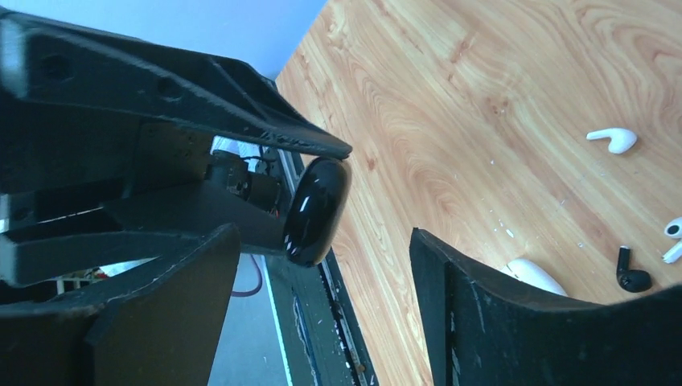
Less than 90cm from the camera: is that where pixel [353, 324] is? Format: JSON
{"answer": true}
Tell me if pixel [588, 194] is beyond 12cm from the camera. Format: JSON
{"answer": true}
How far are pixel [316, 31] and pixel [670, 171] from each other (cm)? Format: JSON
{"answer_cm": 54.6}
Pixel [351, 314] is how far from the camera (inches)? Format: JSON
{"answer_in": 17.2}
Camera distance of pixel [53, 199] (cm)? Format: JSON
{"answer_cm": 14.0}
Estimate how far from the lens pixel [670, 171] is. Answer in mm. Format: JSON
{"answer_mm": 236}
